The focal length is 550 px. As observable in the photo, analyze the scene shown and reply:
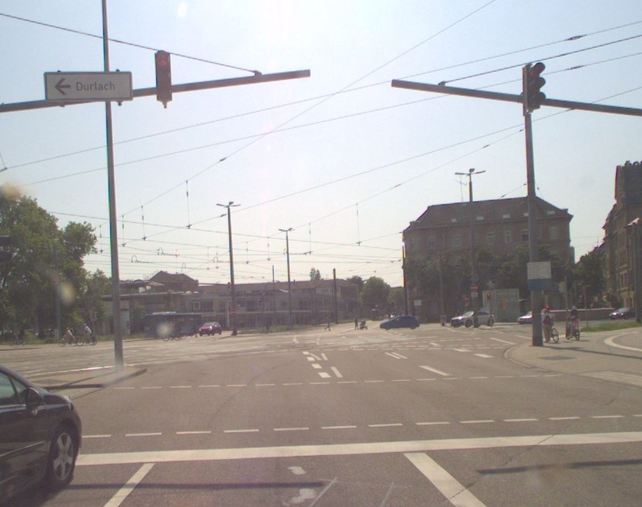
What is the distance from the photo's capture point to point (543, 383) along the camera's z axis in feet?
43.6

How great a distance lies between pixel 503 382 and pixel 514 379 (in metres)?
0.83

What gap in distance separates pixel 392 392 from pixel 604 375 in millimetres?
6384

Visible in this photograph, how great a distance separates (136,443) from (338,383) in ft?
24.7

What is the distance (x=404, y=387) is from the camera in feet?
42.1

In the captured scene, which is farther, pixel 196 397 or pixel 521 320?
pixel 521 320

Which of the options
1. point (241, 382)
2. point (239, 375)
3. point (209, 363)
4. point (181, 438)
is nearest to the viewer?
point (181, 438)

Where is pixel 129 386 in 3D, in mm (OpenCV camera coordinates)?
(-4827, 3267, 13114)

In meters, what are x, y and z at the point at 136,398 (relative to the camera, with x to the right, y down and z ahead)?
(-3.86, 2.95, 10.84)

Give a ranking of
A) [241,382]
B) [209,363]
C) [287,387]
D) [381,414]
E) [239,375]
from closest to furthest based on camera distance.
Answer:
[381,414] < [287,387] < [241,382] < [239,375] < [209,363]

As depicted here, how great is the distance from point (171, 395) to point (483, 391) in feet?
21.7

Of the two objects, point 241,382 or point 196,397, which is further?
point 241,382

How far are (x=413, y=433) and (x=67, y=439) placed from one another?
435 cm

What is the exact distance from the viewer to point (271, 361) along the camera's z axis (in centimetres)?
2040

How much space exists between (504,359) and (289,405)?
505 inches

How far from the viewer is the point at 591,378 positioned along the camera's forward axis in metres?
14.2

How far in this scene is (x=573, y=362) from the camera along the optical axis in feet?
58.4

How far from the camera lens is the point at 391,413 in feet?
29.1

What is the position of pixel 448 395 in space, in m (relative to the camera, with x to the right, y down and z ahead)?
(2.46, 2.80, 11.09)

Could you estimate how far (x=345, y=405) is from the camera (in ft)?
32.3

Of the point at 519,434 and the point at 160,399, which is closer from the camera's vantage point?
the point at 519,434

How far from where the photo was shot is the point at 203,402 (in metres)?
10.3

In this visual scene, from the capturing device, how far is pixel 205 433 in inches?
289
